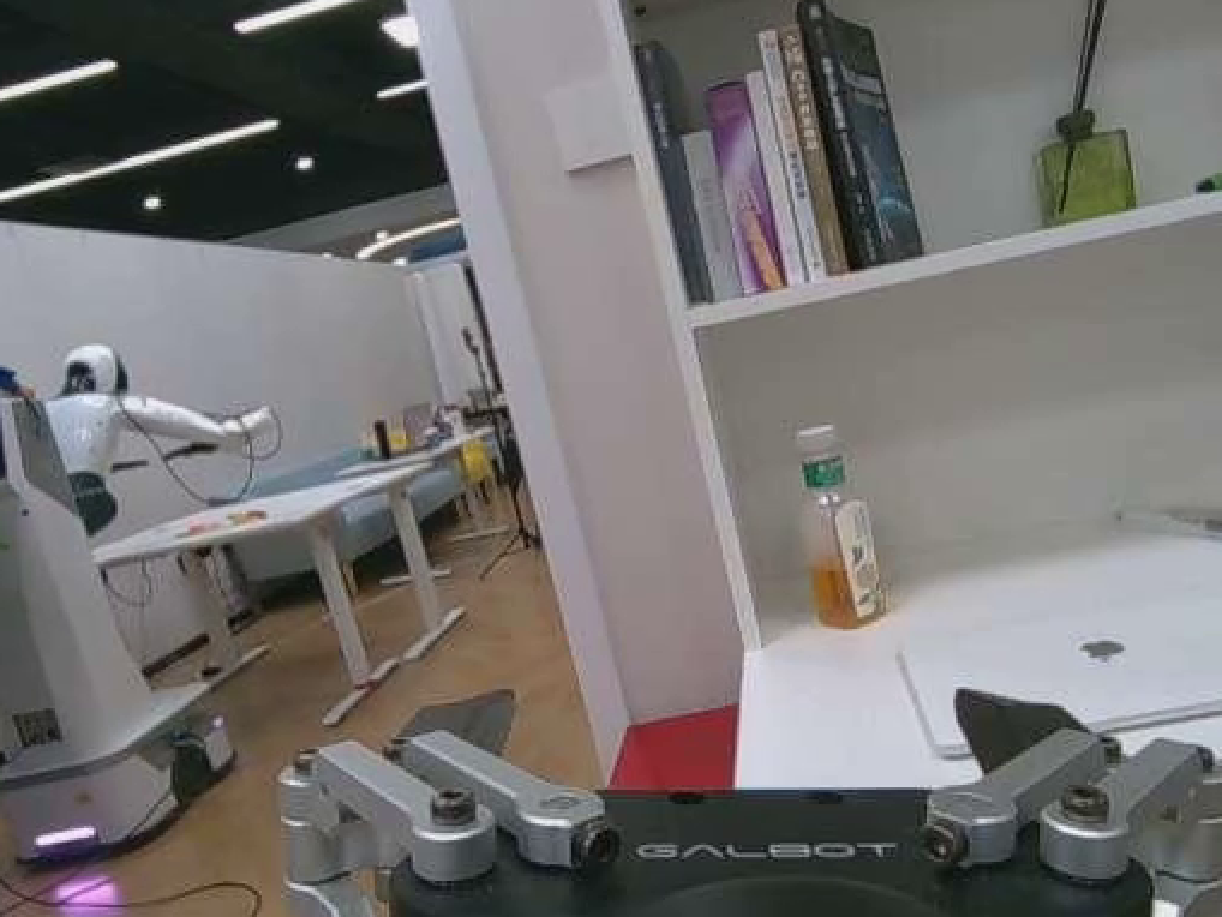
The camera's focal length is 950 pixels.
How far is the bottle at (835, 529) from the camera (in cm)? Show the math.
Real span ≈ 20.3 cm
Opposite edges: (815, 427), (855, 627)
Span in the image = √((855 − 815)² + (627 − 427)²) = 204 px
Depth = focal length × real span / span in the image = 950 × 20.3 / 204 = 94.5 cm
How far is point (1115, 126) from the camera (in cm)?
102.2
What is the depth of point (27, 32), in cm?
527.9
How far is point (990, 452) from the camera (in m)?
1.102
